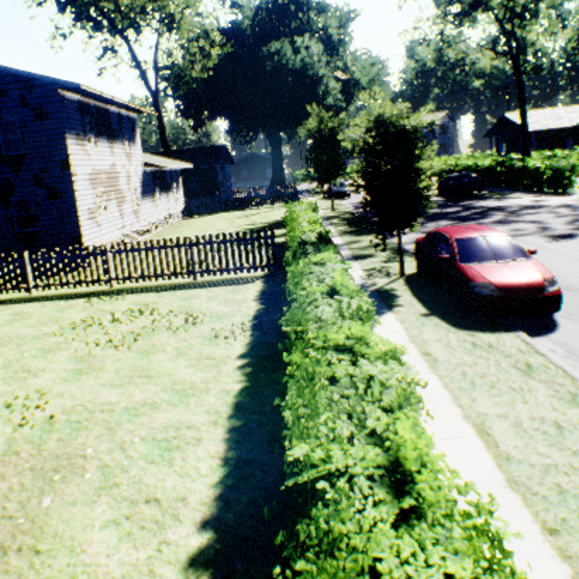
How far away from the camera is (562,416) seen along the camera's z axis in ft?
21.6

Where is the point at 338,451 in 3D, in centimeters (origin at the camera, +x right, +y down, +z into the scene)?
(34, 116, 354)

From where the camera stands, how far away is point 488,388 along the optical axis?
7398mm

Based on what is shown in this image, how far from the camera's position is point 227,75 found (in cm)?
4660

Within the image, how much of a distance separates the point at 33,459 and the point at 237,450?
2967 mm

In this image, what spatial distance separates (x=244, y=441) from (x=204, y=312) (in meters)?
6.27

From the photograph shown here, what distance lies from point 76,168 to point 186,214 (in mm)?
22861

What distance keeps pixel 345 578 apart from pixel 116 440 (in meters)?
5.24

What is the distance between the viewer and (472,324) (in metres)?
9.84

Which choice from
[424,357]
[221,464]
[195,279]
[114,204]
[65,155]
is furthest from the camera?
[114,204]

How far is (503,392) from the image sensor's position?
725 cm

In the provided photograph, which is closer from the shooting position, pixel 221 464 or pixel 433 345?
pixel 221 464

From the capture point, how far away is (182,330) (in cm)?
1124

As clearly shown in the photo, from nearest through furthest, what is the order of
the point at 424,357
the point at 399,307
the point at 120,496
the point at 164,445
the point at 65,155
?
the point at 120,496 → the point at 164,445 → the point at 424,357 → the point at 399,307 → the point at 65,155

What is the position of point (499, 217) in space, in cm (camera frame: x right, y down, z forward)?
(1034, -370, 2308)

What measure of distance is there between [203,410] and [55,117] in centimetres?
1681

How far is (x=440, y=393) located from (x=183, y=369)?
469cm

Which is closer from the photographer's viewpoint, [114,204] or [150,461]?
[150,461]

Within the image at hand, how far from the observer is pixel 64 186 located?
1907 centimetres

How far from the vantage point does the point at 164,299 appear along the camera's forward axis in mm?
14096

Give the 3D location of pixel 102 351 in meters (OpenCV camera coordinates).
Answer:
(-4.33, 1.39, 10.32)

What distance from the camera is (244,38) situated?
181 feet

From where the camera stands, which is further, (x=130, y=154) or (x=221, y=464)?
(x=130, y=154)
